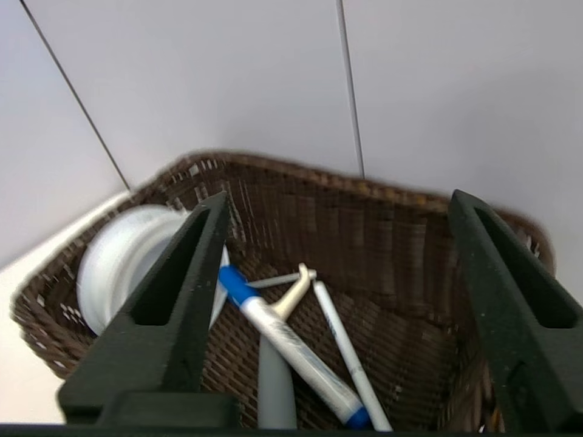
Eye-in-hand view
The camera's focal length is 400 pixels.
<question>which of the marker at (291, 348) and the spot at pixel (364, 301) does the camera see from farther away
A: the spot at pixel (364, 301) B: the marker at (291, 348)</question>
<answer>A: the spot at pixel (364, 301)</answer>
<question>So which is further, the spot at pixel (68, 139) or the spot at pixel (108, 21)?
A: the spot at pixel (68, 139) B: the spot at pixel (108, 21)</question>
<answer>A: the spot at pixel (68, 139)</answer>
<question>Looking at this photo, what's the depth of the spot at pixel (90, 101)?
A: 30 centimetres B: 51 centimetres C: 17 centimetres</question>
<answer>B: 51 centimetres</answer>
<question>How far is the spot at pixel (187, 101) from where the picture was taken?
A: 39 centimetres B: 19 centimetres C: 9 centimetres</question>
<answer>A: 39 centimetres</answer>
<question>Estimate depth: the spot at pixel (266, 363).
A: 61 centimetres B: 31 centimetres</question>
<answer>B: 31 centimetres</answer>
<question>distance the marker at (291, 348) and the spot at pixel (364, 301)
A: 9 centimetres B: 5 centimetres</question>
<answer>A: 9 centimetres</answer>
